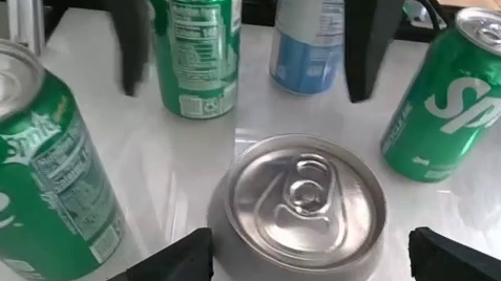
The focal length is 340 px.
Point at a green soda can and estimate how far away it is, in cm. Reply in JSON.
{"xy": [478, 68], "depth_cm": 20.0}
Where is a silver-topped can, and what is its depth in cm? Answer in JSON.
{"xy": [298, 207], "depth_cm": 10.8}
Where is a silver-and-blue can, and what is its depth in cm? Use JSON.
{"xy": [308, 49], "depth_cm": 29.0}
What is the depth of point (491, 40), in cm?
20.0
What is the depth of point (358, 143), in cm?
31.0
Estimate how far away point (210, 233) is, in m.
0.103
